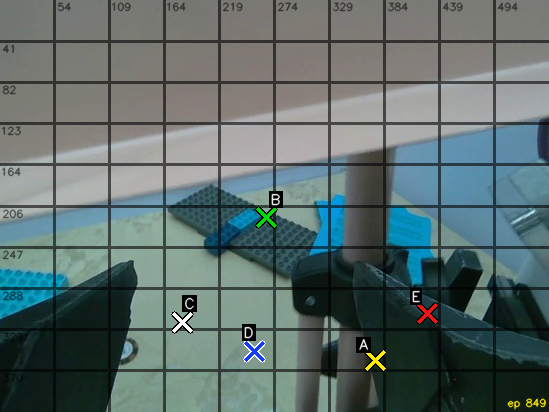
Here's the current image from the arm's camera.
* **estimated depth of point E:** 92 mm
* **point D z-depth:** 493 mm
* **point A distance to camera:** 120 mm
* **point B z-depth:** 722 mm
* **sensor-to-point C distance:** 521 mm
